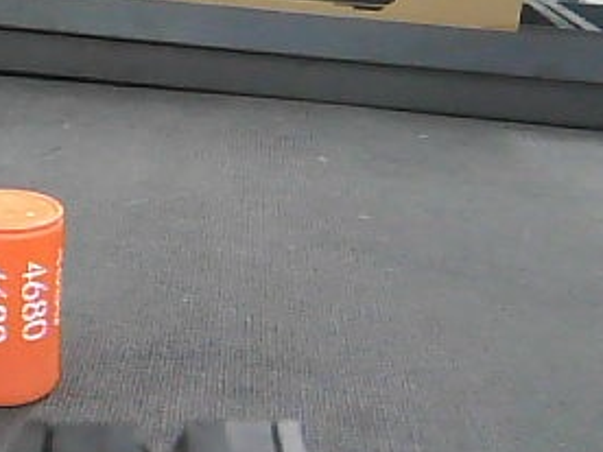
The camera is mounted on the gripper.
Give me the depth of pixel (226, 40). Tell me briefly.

Maybe 92.0 centimeters.

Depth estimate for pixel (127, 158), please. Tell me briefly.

Roughly 75.3 centimeters.

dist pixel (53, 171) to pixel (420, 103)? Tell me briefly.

Looks like 36.9 centimeters.

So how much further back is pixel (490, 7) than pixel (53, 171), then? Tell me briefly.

Approximately 25.7 centimeters.

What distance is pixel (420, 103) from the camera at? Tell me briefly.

The camera is 95.6 centimeters from pixel (420, 103).

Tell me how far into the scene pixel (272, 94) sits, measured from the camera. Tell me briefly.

The camera is 94.9 centimeters from pixel (272, 94).

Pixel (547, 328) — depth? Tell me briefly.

Close to 57.6 centimeters.

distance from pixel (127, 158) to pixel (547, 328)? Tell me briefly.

Close to 31.6 centimeters.

